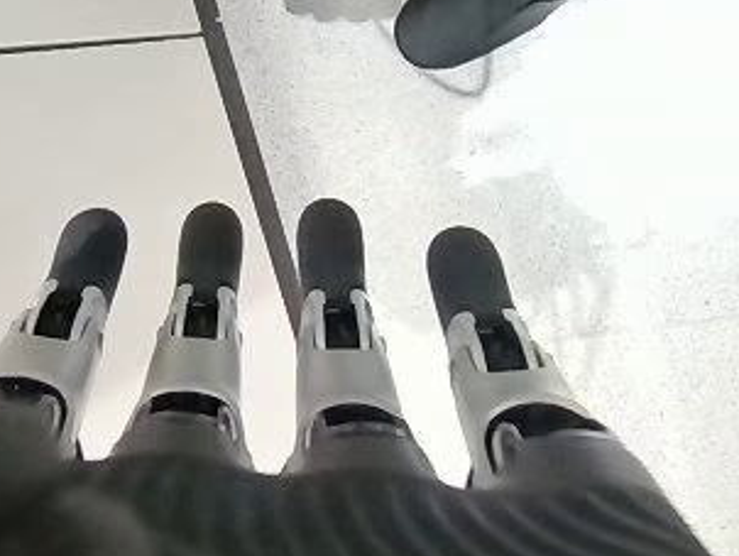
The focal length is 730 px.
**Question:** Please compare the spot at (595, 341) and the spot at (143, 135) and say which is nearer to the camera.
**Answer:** spot at (143, 135)

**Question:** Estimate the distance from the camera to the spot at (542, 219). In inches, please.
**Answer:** 22.1

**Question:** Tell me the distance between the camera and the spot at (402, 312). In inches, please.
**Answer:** 23.6

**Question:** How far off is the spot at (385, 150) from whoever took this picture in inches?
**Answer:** 22.0

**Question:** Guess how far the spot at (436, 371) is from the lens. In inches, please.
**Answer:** 24.1

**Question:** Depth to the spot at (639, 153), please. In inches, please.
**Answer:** 21.2

